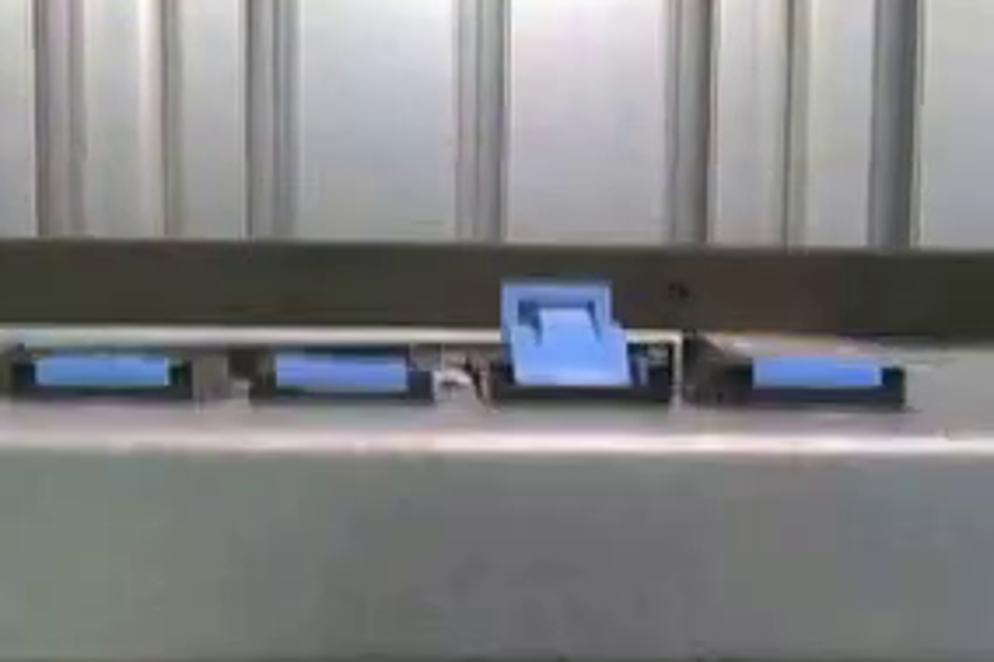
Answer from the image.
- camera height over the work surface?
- 0.263 meters
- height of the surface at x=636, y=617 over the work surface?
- 0.168 meters
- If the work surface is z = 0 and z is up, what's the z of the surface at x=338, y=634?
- 0.168 meters
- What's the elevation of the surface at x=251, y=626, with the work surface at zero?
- 0.168 meters
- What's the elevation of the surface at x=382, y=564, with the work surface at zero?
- 0.168 meters
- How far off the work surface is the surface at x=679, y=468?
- 0.168 meters
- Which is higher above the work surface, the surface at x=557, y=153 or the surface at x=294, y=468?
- the surface at x=294, y=468
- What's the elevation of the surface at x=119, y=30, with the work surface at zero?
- 0.000 meters
